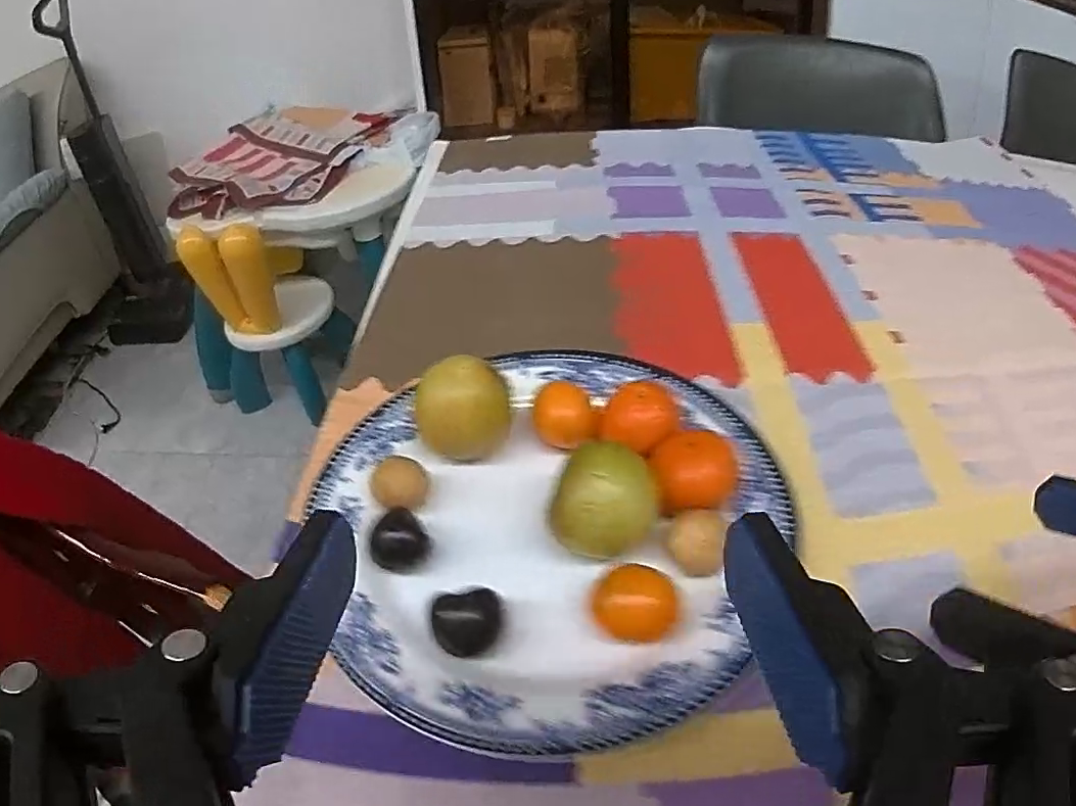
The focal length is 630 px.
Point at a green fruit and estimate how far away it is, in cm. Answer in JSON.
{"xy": [606, 501], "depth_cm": 23.1}
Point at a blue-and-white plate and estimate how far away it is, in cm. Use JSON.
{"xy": [555, 690], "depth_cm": 20.5}
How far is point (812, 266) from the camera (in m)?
0.432
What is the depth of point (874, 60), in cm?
67.3
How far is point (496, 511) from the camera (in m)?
0.277
